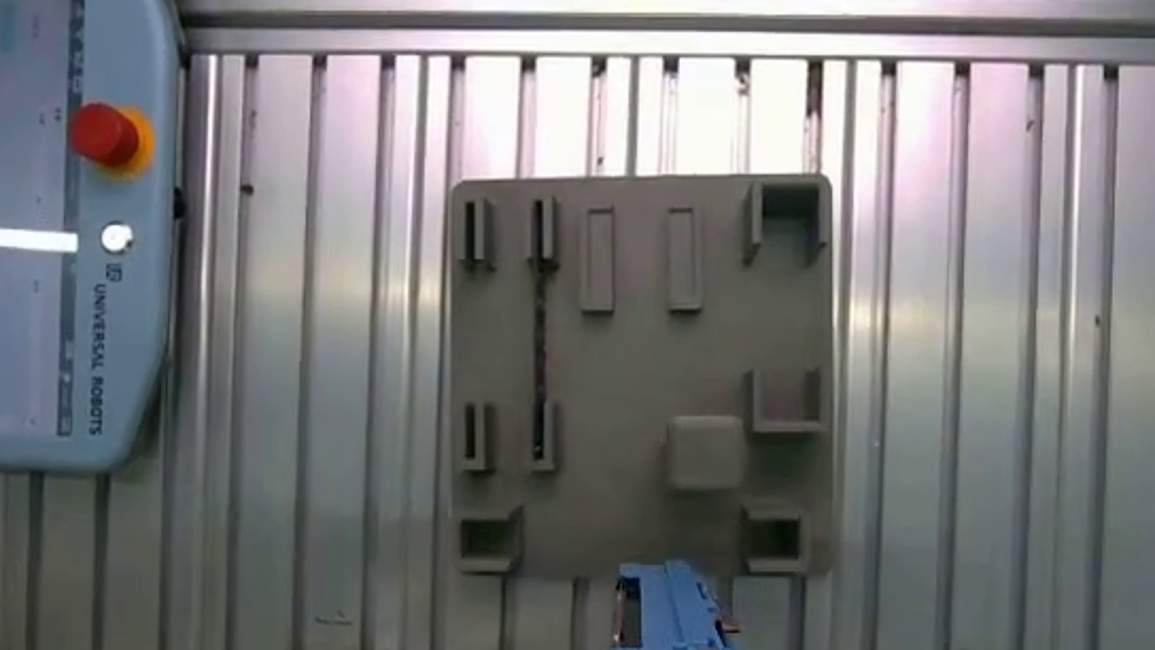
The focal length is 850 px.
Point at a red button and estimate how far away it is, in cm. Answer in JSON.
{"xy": [107, 137], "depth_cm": 41.5}
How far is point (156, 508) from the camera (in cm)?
47.8
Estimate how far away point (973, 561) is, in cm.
45.3
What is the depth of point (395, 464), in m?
0.47
